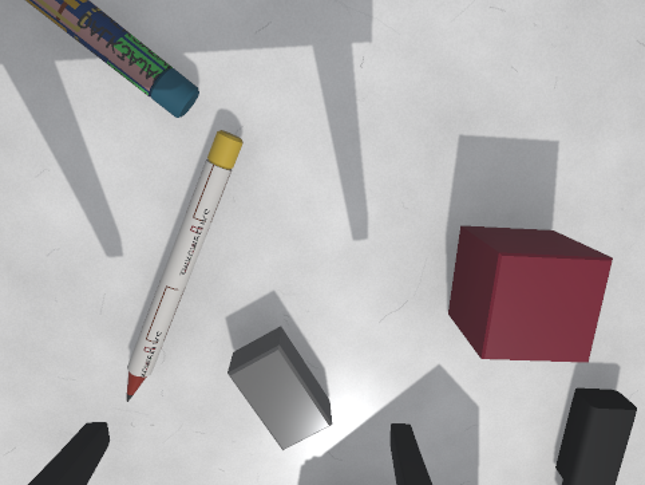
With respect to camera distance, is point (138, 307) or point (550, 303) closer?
point (550, 303)

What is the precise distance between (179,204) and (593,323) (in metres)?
0.153

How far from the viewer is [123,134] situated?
0.167m

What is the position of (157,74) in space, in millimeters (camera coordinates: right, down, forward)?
(-54, -55, 151)

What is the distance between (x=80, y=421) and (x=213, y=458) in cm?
5.9

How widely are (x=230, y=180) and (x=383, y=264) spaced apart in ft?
0.225

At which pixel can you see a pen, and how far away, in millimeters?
[183, 256], 171 millimeters

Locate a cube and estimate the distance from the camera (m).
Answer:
[527,294], 0.151 m

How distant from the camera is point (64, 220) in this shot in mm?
175

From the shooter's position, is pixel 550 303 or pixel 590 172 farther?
pixel 590 172

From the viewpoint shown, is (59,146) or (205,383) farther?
(205,383)

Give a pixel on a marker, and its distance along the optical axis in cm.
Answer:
(109,42), 14.7 cm

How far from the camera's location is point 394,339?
195mm

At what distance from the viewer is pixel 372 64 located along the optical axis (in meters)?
0.165

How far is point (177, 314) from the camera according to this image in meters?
0.187

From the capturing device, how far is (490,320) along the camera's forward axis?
0.501 feet

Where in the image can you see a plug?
[594, 441]

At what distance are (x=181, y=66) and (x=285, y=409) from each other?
5.27 inches

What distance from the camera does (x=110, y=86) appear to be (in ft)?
0.534

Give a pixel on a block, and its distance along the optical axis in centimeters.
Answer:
(280, 389), 17.8 centimeters

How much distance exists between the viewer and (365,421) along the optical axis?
0.674 ft

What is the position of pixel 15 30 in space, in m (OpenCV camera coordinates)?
(-0.105, -0.073, 0.156)
